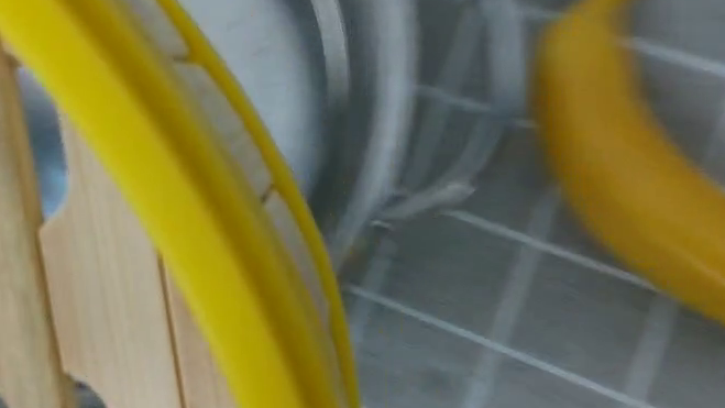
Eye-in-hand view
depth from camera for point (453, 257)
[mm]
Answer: 363
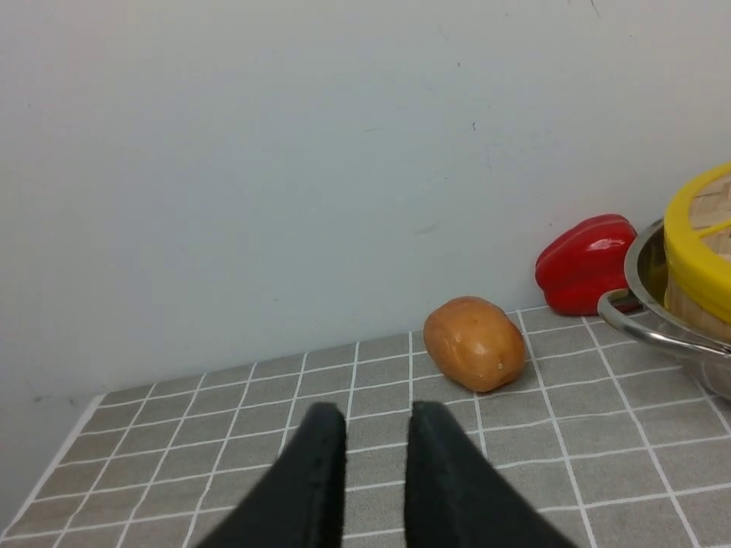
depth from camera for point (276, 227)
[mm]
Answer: 579
